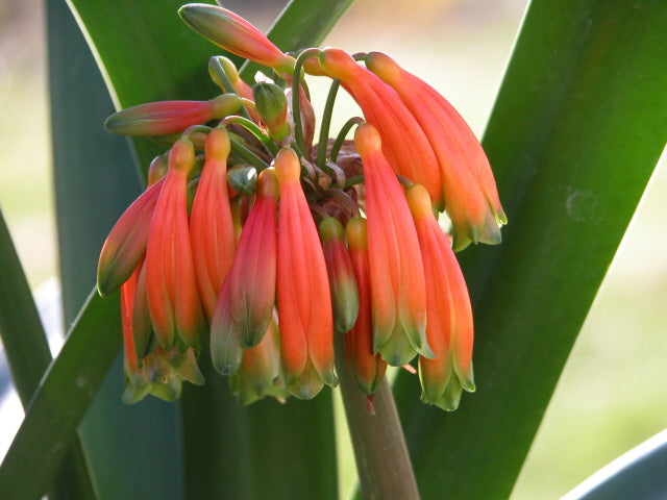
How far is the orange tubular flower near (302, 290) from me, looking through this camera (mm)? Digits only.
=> 200
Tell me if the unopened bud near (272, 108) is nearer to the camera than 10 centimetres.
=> No.
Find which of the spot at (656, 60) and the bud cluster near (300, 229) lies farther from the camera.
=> spot at (656, 60)
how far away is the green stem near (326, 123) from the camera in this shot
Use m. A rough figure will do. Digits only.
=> 0.20
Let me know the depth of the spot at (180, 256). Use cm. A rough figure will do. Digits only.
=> 20
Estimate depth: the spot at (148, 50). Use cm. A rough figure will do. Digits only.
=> 25
